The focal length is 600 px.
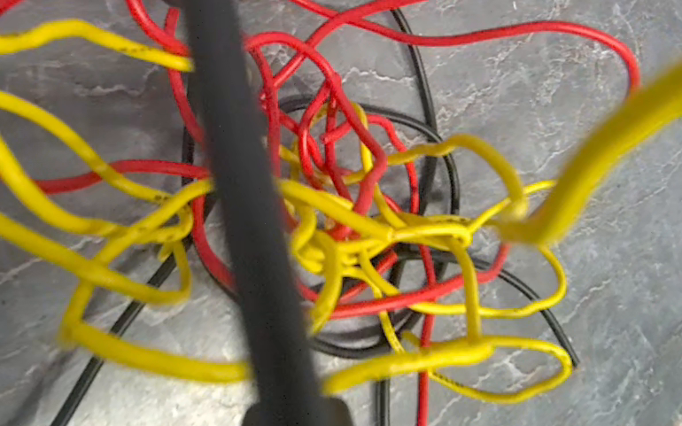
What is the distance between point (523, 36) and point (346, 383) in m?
0.163

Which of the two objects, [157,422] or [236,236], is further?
[157,422]

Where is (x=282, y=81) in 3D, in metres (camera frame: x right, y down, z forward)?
(-0.018, -0.039, 0.181)

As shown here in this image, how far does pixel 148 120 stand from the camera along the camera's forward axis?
0.161 m

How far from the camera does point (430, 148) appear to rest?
210 millimetres

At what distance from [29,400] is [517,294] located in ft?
0.574

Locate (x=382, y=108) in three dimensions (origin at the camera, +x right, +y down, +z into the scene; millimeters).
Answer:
(14, -35, 208)

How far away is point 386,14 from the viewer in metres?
0.208

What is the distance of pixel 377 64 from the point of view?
0.206 meters

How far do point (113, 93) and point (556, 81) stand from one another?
0.188m

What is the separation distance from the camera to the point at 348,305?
0.179 metres

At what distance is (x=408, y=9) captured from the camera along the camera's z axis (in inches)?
8.41

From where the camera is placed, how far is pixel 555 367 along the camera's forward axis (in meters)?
0.261

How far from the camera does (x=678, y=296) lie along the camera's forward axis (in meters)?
0.314

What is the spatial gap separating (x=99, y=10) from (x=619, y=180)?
0.775 feet

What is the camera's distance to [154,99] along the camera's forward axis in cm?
16.1

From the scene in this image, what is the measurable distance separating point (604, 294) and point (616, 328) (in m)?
0.016

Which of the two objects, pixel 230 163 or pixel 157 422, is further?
pixel 157 422

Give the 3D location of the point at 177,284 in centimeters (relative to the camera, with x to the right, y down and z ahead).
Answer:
(-4.6, 1.8, 17.0)

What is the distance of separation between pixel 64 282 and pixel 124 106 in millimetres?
45
